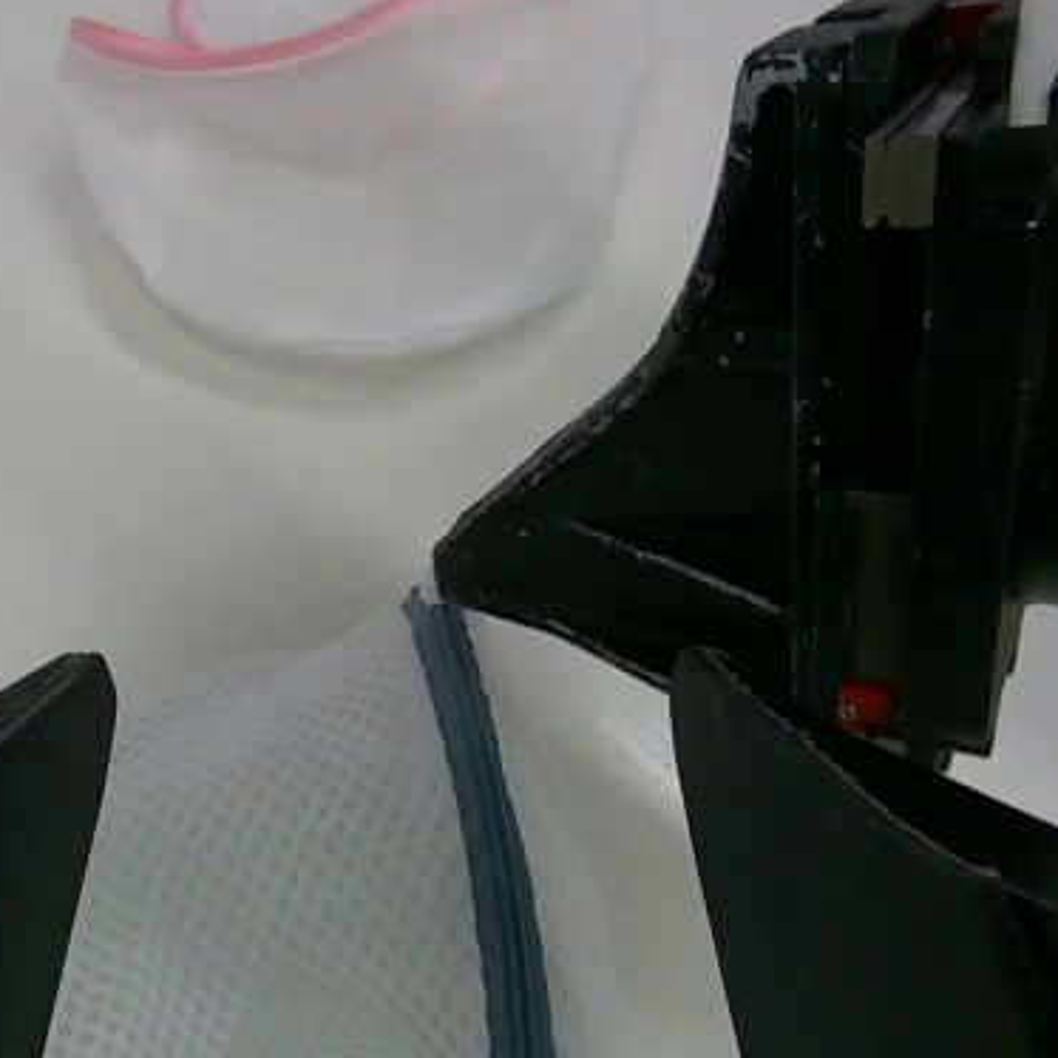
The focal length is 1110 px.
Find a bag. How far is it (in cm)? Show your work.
Location: (361, 160)
Endpoints: (66, 119), (631, 119)
Apparent size = 631 - 66 = 565 px
True size ~ 20.1 cm
Distance from the camera = focal length * true size / apparent size = 1110 * 20.1 / 565 = 39.5 cm
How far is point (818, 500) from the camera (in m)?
0.139
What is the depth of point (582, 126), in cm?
39.4
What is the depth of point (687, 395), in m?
0.163
